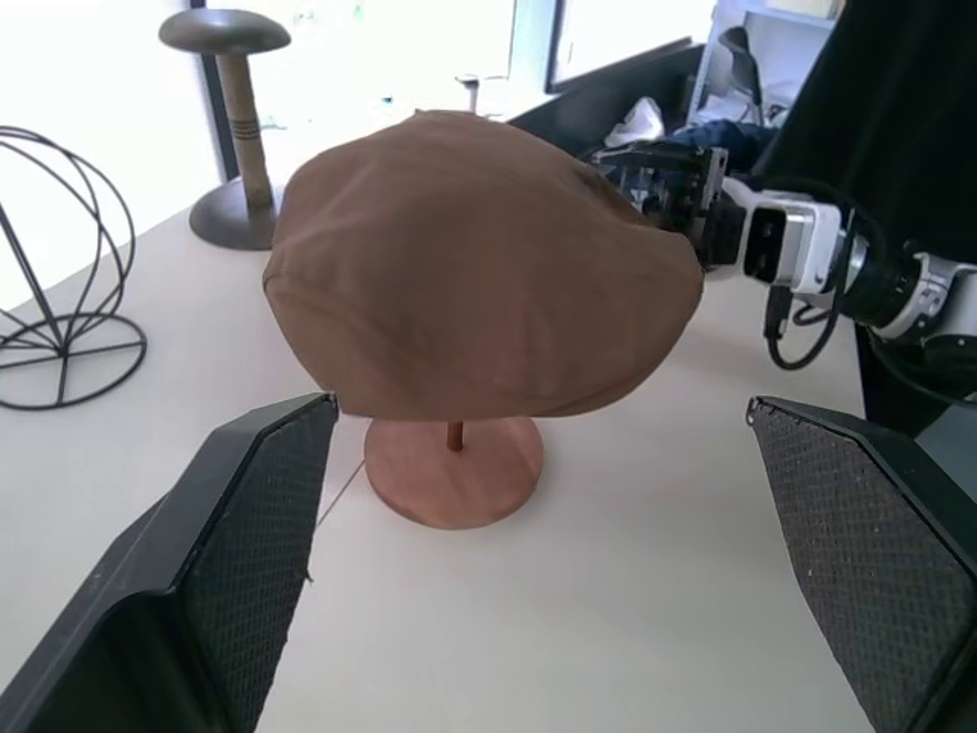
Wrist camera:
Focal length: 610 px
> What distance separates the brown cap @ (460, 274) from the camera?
It's 271 millimeters away.
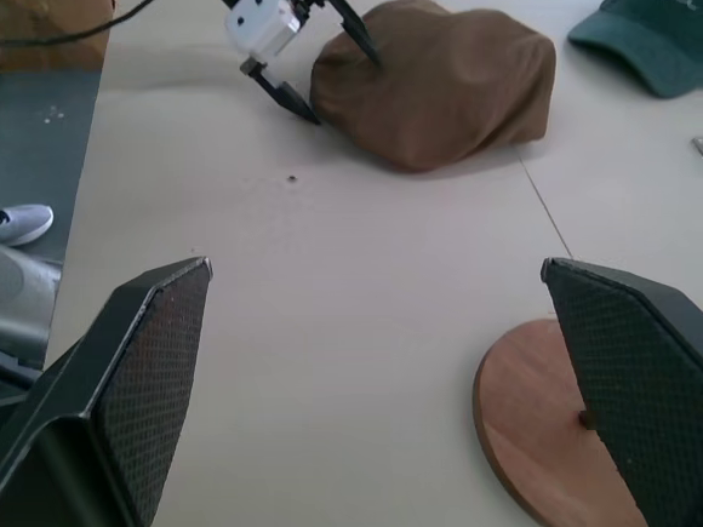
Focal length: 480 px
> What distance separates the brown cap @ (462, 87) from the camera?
It's 416 millimeters away.
